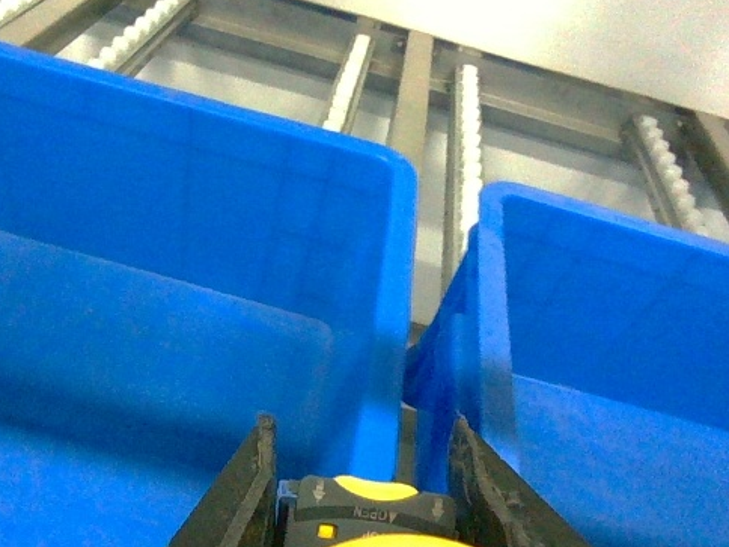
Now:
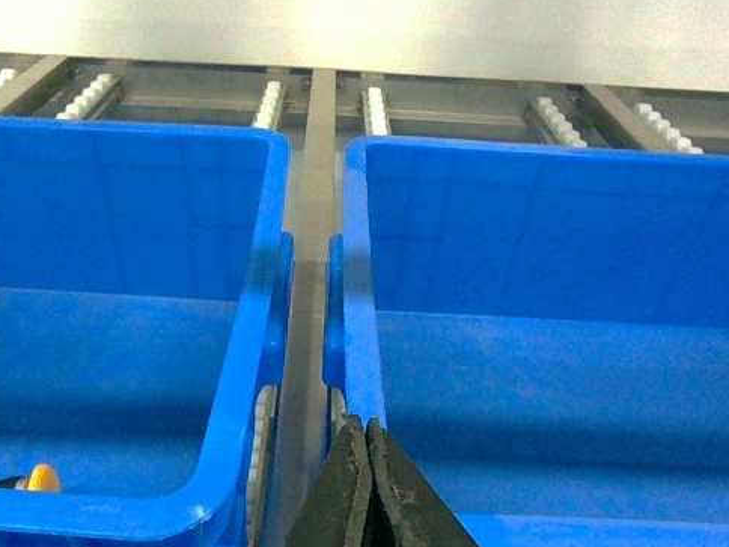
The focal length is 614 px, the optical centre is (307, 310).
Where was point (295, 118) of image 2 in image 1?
[378, 80]
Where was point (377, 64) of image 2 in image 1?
[480, 39]
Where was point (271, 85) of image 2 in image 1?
[361, 38]
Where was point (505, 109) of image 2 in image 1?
[603, 119]
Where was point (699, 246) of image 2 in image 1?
out of view
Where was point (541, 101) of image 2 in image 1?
[645, 121]
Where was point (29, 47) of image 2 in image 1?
out of view
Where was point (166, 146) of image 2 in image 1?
[273, 145]
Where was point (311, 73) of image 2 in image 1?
[406, 34]
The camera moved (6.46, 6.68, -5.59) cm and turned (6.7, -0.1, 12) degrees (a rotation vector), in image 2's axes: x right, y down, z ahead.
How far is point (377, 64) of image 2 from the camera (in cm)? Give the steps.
Same point in image 1: (480, 39)
Lens distortion: small
Without the rotation = (480, 39) rotated by (-6.7, 0.1, -12) degrees = (423, 92)
Parallax in x = 423 - 377 = 46 px
Pixels from centre = 423 - 307 = 116 px
Depth = (focal length * move right - pixels from centre * move ahead) / parallax = (614 * 6.46 - 116 * (-5.59)) / 46 = (3966.44 - (-648.44)) / 46 = 4614.88 / 46 = 100.3 cm
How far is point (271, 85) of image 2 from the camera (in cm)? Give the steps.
Same point in image 1: (361, 38)
Lens distortion: small
Without the rotation = (361, 38) rotated by (-6.7, 0.1, -12) degrees = (312, 114)
Parallax in x = 312 - 271 = 41 px
Pixels from centre = 312 - 307 = 5 px
Depth = (focal length * move right - pixels from centre * move ahead) / parallax = (614 * 6.46 - 5 * (-5.59)) / 41 = (3966.44 - (-27.95)) / 41 = 3994.39 / 41 = 97.4 cm
